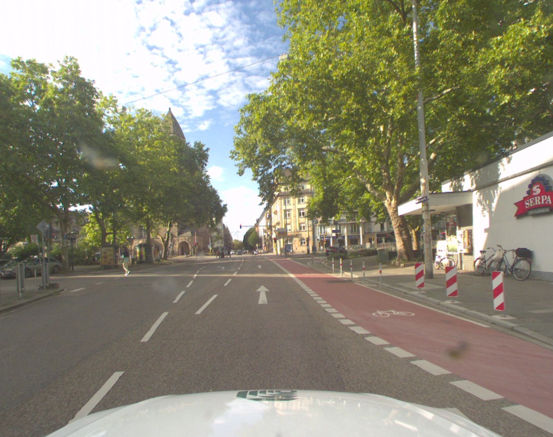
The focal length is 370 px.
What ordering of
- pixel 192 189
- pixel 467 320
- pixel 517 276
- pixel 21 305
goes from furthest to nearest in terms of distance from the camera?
pixel 192 189, pixel 517 276, pixel 21 305, pixel 467 320

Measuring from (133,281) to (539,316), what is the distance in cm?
1677

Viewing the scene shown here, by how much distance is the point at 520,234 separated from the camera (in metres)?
13.1

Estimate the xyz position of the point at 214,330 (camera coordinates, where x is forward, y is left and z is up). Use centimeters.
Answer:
(664, 116, -205)

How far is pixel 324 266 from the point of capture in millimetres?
28391

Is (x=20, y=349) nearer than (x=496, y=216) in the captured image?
Yes

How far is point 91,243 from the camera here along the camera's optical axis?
179ft

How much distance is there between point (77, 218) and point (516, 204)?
43.2 m

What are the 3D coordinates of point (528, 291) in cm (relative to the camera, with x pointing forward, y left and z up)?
(1015, -677, -197)

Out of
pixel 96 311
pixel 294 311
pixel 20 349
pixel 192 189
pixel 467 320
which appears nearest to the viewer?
pixel 20 349

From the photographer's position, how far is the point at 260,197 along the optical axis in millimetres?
28828

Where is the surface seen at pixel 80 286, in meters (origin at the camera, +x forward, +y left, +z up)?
(16.52, 9.10, -3.14)

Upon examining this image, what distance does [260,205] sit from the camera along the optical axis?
28936mm

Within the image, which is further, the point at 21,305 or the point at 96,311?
the point at 21,305

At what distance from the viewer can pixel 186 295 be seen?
11.9 metres

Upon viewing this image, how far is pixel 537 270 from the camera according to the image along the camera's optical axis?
40.0 ft

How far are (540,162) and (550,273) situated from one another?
11.1 feet

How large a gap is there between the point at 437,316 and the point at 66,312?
29.2 feet

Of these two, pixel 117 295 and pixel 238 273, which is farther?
pixel 238 273

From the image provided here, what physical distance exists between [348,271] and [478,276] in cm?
767

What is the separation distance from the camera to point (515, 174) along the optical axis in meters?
13.3

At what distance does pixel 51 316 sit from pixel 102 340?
3786 mm

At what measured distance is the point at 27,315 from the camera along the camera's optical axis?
29.6ft
